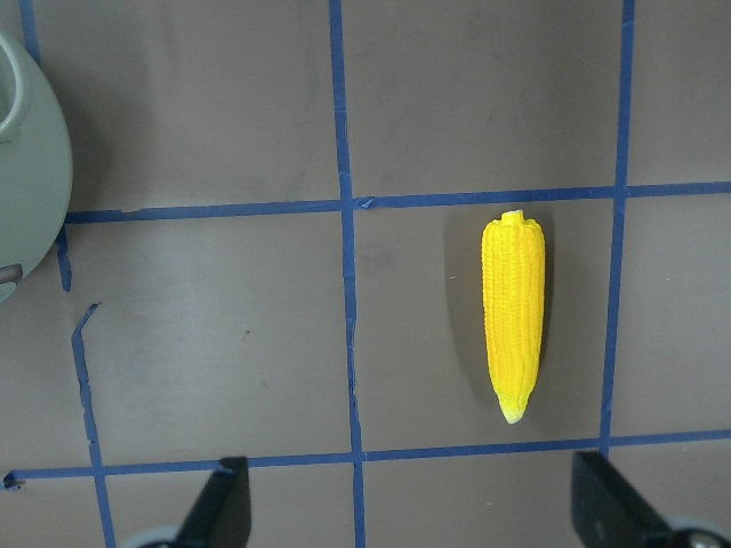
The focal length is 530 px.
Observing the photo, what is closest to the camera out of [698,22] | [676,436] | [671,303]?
[698,22]

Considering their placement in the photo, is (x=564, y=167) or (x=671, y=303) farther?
(x=671, y=303)

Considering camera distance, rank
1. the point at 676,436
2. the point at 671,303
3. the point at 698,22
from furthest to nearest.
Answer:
the point at 676,436, the point at 671,303, the point at 698,22

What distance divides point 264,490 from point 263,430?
0.063 m

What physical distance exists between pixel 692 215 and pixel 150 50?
0.478 metres

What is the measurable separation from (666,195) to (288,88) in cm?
33.5

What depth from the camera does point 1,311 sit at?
0.465m

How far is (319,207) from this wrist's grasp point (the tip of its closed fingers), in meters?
0.319

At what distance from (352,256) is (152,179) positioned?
17.9 cm

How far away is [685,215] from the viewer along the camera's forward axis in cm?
46.4

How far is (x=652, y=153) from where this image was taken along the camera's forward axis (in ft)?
1.479

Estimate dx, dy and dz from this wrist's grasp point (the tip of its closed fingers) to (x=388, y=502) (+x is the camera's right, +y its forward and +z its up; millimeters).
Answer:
(9, 358, -165)

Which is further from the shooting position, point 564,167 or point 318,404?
point 318,404

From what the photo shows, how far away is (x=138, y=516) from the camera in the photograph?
0.513 m

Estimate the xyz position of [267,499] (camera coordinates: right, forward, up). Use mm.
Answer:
(-96, 514, -217)

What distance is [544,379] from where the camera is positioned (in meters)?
0.495

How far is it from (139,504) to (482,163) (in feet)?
1.480

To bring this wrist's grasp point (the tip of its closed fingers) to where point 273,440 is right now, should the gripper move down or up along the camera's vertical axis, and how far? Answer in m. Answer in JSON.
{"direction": "down", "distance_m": 0.097}

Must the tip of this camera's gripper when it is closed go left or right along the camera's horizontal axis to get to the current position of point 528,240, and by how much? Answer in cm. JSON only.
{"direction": "right", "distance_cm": 11.6}

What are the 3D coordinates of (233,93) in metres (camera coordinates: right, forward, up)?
(-0.108, 0.431, 0.149)

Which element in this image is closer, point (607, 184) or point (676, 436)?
point (607, 184)

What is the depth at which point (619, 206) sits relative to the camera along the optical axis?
1.509 feet

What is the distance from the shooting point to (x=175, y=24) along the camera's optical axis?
418mm

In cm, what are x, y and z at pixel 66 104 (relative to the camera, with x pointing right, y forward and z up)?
(-24.3, 42.8, 13.9)

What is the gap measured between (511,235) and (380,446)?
235mm

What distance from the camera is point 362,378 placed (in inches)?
19.24

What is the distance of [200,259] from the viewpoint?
1.508 feet
